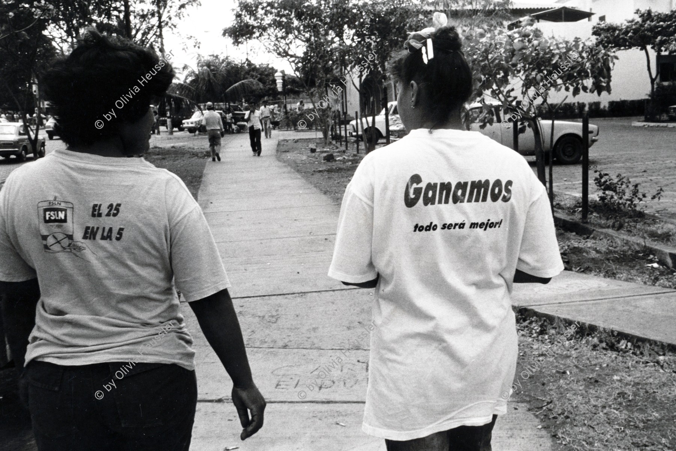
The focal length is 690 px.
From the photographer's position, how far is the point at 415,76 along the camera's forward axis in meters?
2.04

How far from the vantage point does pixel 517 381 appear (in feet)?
13.1

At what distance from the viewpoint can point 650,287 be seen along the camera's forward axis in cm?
528

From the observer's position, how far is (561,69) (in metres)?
7.11

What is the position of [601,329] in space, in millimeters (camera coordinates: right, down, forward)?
(1676, 660, 4367)

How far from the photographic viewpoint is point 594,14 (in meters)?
40.9

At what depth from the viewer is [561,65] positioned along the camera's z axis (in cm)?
705

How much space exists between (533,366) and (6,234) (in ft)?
10.4

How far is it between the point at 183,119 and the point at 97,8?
34863 millimetres

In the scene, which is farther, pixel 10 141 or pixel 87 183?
pixel 10 141

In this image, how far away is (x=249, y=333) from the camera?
4.99m

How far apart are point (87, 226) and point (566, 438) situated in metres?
2.47

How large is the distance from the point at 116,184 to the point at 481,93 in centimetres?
557

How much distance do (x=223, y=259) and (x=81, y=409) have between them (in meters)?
5.42

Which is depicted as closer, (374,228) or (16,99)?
(374,228)

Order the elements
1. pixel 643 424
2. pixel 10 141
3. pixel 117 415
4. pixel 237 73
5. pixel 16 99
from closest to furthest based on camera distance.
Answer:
pixel 117 415
pixel 643 424
pixel 16 99
pixel 10 141
pixel 237 73

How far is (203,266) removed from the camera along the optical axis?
75.8 inches

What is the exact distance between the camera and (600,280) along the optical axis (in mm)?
5637

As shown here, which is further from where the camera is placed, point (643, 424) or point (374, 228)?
point (643, 424)

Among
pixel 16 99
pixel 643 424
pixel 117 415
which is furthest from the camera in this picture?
pixel 16 99

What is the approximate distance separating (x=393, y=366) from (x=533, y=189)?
0.66 metres

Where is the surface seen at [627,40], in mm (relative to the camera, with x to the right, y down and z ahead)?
(12894, -8248, 30594)

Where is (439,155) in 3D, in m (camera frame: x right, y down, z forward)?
(0.28, -0.20, 1.92)
